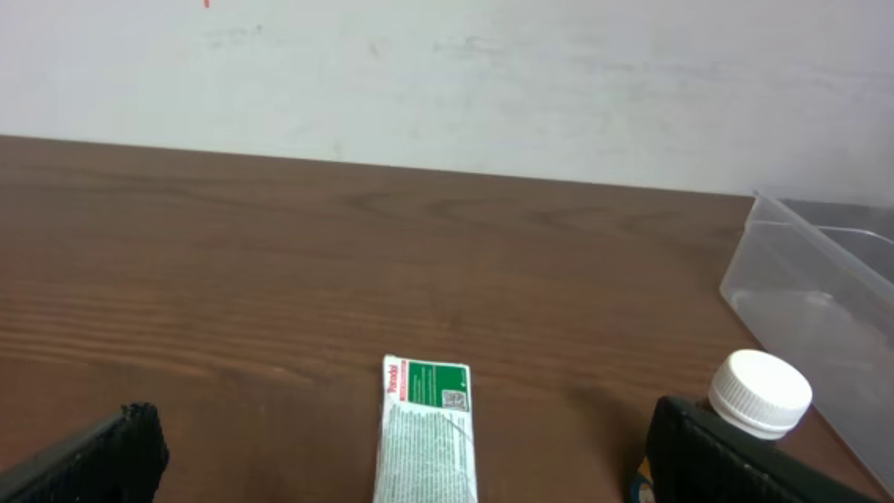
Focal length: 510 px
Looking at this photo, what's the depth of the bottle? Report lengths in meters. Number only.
0.193
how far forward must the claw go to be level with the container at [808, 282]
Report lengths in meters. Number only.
0.230
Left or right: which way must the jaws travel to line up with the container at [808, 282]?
right
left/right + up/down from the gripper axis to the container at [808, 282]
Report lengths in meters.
0.283 right; 0.103 down
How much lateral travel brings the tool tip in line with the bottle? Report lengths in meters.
0.139 right
